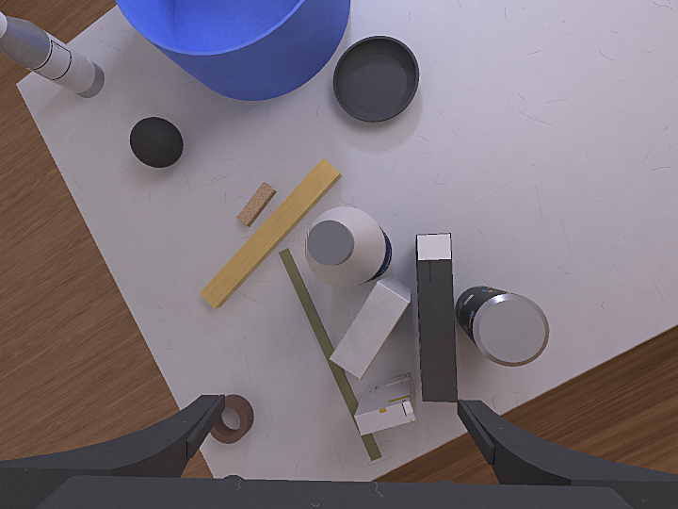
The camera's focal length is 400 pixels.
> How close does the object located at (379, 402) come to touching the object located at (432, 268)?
11 millimetres
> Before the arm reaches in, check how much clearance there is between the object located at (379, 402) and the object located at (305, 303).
15 millimetres
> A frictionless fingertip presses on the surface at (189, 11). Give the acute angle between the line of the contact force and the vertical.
0°
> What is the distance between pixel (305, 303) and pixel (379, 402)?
139 millimetres
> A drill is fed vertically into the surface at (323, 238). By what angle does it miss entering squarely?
0°
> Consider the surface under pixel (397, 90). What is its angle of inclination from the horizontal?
0°
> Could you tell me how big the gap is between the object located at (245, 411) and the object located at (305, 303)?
106 millimetres
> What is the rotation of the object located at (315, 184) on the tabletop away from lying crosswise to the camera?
46°
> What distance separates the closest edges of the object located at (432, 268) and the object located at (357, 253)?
25 millimetres
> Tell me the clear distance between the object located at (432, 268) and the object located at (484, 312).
10 millimetres
